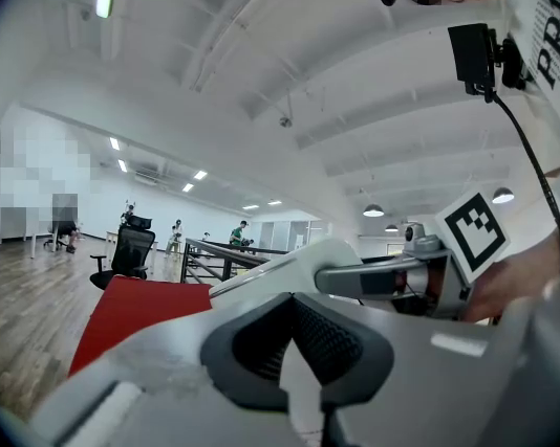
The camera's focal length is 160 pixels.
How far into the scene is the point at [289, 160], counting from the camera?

About 3422 millimetres.

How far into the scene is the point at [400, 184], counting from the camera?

About 3914 millimetres.

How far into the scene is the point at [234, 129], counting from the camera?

About 2463 millimetres.

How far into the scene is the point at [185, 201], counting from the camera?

About 5279 millimetres.

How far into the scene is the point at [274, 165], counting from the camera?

About 3127 millimetres.

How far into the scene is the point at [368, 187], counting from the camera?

About 4601 millimetres.

